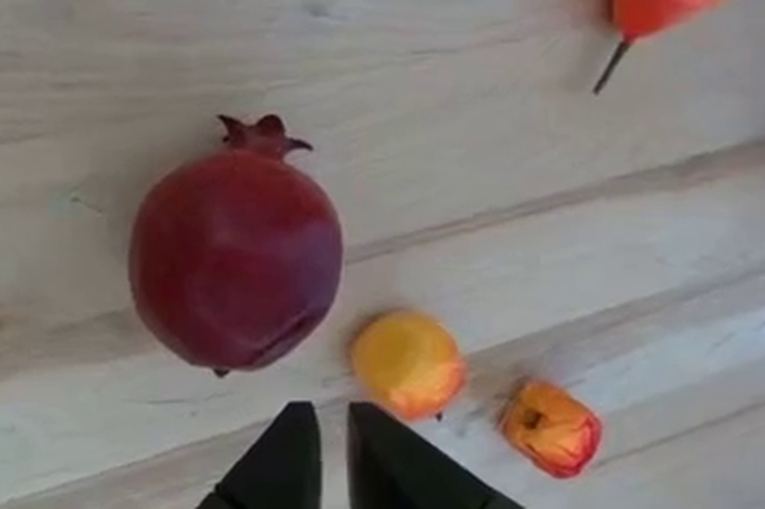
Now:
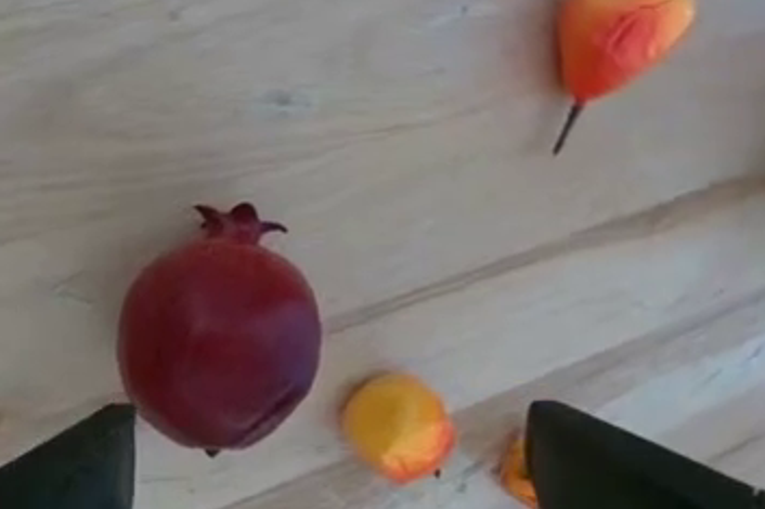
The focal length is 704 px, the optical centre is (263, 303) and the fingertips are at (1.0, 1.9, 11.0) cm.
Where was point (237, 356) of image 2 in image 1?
[256, 274]
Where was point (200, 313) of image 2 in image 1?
[220, 226]
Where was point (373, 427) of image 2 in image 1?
[384, 363]
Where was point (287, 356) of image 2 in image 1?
[307, 278]
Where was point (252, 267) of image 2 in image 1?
[277, 183]
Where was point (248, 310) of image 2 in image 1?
[270, 227]
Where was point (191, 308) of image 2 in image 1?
[211, 221]
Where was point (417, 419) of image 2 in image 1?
[429, 356]
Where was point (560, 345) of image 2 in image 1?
[578, 294]
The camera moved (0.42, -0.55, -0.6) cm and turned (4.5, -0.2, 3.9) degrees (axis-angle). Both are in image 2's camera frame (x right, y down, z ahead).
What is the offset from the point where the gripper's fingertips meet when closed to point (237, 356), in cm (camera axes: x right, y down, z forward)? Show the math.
In image 1: (256, 274)
Lens distortion: small
Corrected for the turn = (256, 274) rotated by (-4.5, 0.2, -3.9) degrees = (258, 330)
Disparity in y = 330 - 356 = -26 px
Pixels from centre = 330 - 303 = 27 px
Depth = (focal length × move down - pixels from centre × move ahead) / disparity = (704 × (-0.55) - 27 × (-0.6)) / (-26) = (-387.2 - (-16.2)) / (-26) = -371 / (-26) = 14.3 cm
Right of the camera = (x - centre x) × depth / focal length = (237 - 263) × 14.3 / 704 = -0.5 cm
Down from the camera = (y - centre y) × depth / focal length = (356 - 303) × 14.3 / 704 = 1.1 cm
Offset = (right, down, depth) - fingertips = (-0.5, 1.1, 14.3) - (1.0, 1.9, 11.0) = (-1.5, -0.8, 3.3) cm
If I closed now, would that point be between the fingertips? no
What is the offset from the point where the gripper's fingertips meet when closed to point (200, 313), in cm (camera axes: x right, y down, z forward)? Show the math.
In image 1: (220, 226)
Lens distortion: small
Corrected for the turn = (220, 226) rotated by (-4.5, 0.2, -3.9) degrees = (219, 285)
Disparity in y = 285 - 313 = -28 px
Pixels from centre = 285 - 303 = -18 px
Depth = (focal length × move down - pixels from centre × move ahead) / disparity = (704 × (-0.55) - (-18) × (-0.6)) / (-28) = (-387.2 - 10.8) / (-28) = -398 / (-28) = 14.2 cm
Right of the camera = (x - centre x) × depth / focal length = (200 - 263) × 14.2 / 704 = -1.3 cm
Down from the camera = (y - centre y) × depth / focal length = (313 - 303) × 14.2 / 704 = 0.2 cm
Offset = (right, down, depth) - fingertips = (-1.3, 0.2, 14.2) - (1.0, 1.9, 11.0) = (-2.3, -1.7, 3.2) cm
If I closed now, would that point be between the fingertips? no
